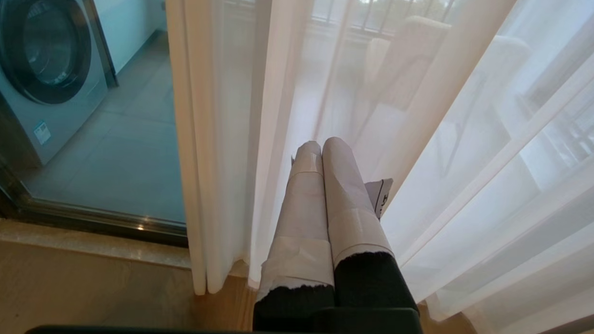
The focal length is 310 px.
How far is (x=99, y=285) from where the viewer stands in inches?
42.17

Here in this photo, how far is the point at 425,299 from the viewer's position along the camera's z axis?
3.704ft

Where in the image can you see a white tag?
(378, 195)

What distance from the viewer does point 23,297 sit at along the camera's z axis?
103.2 centimetres

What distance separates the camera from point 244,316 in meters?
1.05

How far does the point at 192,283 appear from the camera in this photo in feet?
3.59

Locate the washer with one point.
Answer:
(41,87)

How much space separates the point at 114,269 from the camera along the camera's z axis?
1.10 meters

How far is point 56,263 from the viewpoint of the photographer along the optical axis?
1109 mm

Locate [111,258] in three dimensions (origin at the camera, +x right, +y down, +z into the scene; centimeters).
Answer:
(-69.6, 34.3, 112.7)

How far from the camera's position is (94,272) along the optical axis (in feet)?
3.60

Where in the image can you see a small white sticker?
(41,133)
